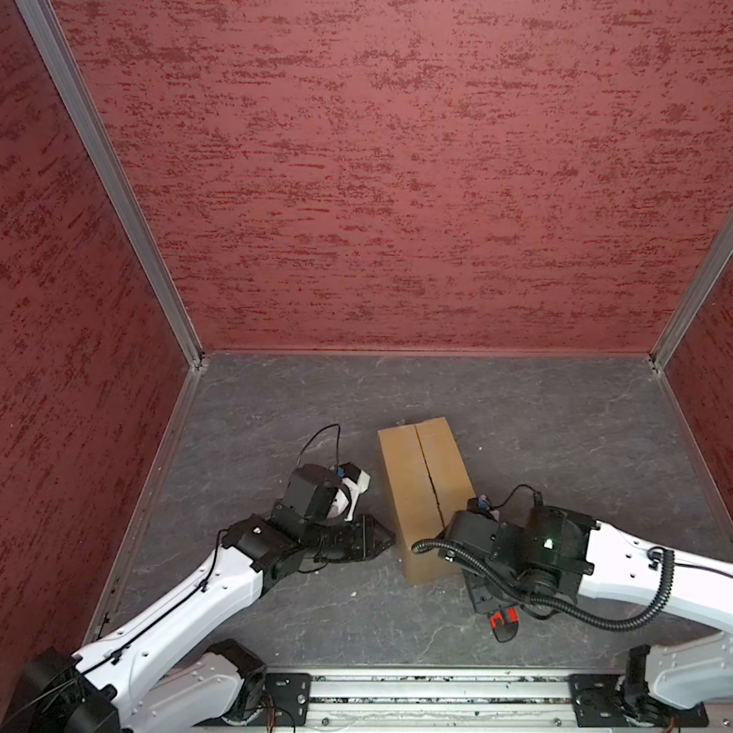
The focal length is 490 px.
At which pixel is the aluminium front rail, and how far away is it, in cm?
(349, 701), 76.6 cm
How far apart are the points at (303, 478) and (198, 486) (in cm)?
47.9
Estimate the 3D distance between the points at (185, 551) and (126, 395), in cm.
33.5
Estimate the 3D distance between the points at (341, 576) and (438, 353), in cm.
61.9
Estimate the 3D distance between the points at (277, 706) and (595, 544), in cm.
57.6
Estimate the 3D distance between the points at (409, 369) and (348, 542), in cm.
58.4
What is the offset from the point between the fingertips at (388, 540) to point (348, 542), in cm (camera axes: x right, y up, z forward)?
-5.3, 2.4, -9.2
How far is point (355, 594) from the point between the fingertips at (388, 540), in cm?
14.6
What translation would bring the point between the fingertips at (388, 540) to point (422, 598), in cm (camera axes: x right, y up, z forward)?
5.8, -11.9, 6.3
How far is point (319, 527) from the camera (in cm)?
67.3
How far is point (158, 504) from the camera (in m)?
0.980
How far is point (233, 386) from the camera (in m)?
1.169
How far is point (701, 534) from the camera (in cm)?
94.6
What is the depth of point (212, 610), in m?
0.502
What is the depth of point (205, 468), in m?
1.028
